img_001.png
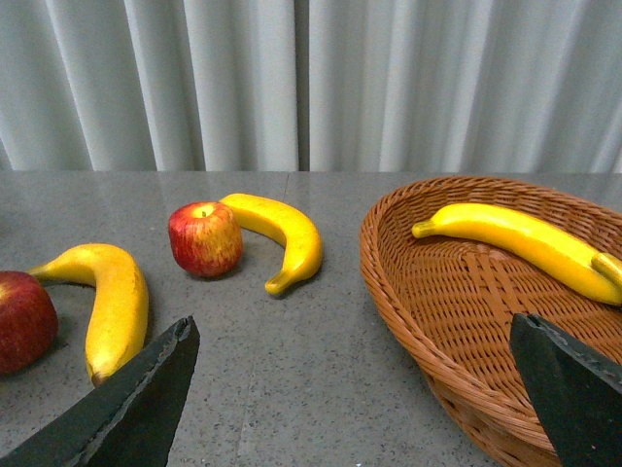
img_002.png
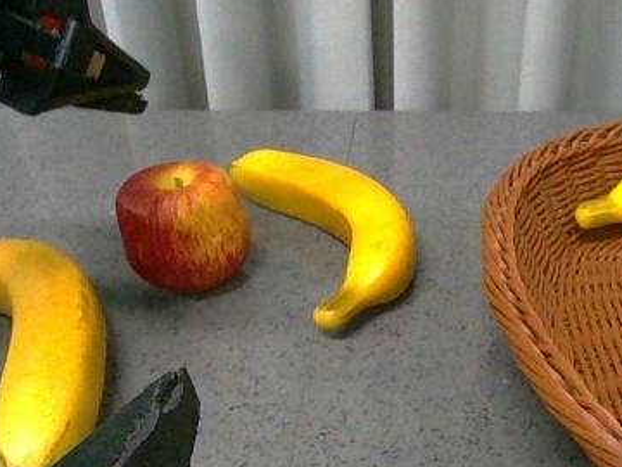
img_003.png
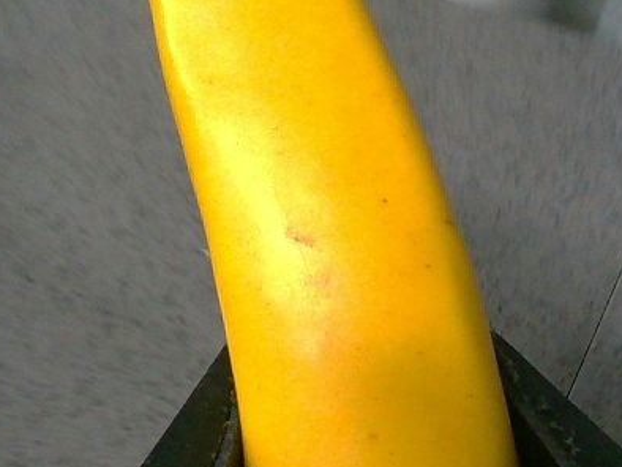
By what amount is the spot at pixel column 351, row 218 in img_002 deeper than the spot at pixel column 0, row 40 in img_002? Approximately 9.8cm.
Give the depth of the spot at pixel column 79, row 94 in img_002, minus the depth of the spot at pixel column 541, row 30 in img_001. -24.8cm.
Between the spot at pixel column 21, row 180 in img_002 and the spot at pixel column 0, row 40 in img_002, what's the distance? Approximately 25.9cm.
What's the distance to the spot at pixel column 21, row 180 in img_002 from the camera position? Approximately 54.4cm.
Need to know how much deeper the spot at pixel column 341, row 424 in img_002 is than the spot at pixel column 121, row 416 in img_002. Approximately 21.6cm.
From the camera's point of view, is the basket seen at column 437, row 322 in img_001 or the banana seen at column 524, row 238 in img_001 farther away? The banana.
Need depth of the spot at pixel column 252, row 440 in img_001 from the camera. Approximately 23.8cm.
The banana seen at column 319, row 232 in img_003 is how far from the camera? Approximately 7.4cm.
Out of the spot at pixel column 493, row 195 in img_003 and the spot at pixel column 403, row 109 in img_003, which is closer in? The spot at pixel column 403, row 109 in img_003.
